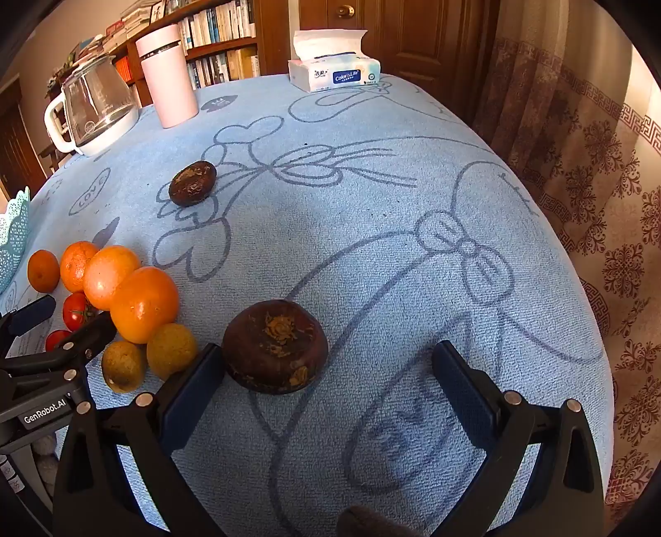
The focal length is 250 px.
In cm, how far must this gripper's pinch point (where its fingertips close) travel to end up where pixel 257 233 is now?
7.7

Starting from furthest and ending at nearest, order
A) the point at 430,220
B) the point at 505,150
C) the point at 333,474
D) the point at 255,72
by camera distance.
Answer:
the point at 255,72
the point at 505,150
the point at 430,220
the point at 333,474

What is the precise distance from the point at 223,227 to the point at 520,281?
192 millimetres

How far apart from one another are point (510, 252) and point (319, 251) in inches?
4.98

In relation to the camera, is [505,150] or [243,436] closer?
[243,436]

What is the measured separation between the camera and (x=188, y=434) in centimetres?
6.4

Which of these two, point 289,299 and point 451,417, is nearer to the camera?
point 451,417

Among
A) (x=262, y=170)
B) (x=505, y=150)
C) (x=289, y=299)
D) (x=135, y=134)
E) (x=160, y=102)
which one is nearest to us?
(x=289, y=299)

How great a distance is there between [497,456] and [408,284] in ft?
0.313

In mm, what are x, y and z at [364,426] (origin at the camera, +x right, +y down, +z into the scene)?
(15, 62, 89)

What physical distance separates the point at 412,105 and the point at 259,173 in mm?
239

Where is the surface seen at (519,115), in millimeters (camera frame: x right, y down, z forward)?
(545, -445, 463)

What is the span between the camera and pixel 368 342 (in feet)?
0.361

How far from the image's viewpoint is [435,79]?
75.0 centimetres

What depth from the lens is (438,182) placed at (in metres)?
0.179

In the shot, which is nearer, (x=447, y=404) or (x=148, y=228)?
(x=447, y=404)

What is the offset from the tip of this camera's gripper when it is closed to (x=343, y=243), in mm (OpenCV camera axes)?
(8, -53, 14)

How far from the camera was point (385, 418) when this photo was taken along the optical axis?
0.090m

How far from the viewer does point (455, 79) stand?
0.717 m

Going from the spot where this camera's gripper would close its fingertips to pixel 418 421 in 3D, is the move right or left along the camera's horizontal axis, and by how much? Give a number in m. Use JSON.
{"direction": "right", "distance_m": 0.036}

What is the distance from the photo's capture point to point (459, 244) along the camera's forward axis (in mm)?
143

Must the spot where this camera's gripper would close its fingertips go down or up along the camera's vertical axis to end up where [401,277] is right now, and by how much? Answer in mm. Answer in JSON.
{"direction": "up", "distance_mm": 34}

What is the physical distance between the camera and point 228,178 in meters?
0.183

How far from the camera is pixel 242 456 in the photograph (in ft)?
0.264

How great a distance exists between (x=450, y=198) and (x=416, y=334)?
0.369ft

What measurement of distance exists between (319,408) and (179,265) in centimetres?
11.4

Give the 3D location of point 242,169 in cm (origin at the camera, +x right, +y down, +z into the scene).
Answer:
(-7.0, -8.4, 18.8)
